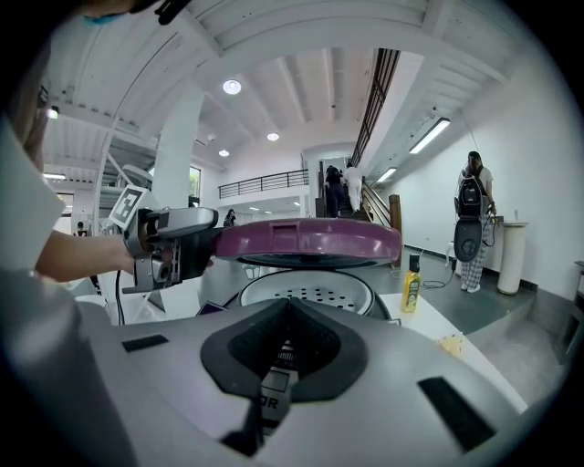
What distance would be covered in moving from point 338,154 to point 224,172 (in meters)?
7.009

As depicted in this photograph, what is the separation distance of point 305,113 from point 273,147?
8.093 ft

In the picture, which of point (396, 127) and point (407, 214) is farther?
point (407, 214)

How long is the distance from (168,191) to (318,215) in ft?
7.060

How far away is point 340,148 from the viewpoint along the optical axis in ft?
20.970

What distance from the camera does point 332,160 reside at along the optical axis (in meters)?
7.437

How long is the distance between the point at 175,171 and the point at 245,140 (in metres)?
7.834

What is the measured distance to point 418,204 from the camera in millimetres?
2818

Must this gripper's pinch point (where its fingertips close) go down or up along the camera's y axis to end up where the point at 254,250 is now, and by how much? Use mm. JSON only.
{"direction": "up", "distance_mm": 36}

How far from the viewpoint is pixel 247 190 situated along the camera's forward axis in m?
7.566

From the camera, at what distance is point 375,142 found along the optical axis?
2.381 m

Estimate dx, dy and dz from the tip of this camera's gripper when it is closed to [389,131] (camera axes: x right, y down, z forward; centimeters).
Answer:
(168.2, -176.3, 165.5)

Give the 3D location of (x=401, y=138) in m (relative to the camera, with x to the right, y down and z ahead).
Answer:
(2.247, -1.914, 2.058)

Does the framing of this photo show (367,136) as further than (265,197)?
No

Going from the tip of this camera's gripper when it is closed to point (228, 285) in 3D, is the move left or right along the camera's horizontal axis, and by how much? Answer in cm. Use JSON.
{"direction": "left", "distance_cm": 104.9}

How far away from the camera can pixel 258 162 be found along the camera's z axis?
726.5cm

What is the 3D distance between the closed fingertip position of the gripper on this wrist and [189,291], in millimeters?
1345

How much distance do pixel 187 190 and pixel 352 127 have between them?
26.305ft

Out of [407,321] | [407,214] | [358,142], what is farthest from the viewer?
[358,142]

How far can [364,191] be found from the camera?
3.944 m

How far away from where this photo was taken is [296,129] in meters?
6.503

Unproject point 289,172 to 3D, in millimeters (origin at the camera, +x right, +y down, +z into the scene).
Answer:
(-97, -3035, 6827)

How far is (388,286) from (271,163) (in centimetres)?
752.9

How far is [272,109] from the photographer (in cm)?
513.4

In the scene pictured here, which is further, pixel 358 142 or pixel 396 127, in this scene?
pixel 358 142

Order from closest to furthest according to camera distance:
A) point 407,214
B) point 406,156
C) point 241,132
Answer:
point 406,156 < point 407,214 < point 241,132

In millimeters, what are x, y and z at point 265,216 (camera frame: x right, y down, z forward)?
(-1652, -913, 8462)
